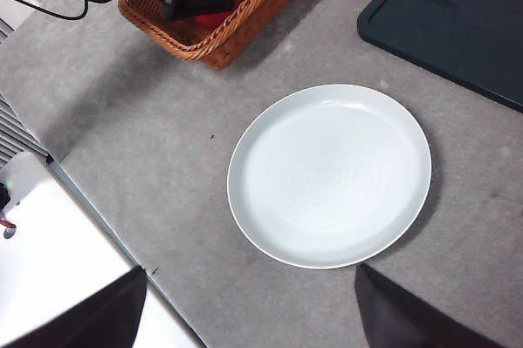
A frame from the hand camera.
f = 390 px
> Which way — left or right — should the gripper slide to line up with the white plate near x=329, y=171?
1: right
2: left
1
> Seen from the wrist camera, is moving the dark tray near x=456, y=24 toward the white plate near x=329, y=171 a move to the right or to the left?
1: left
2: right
1
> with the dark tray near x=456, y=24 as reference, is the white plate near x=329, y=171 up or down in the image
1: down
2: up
1
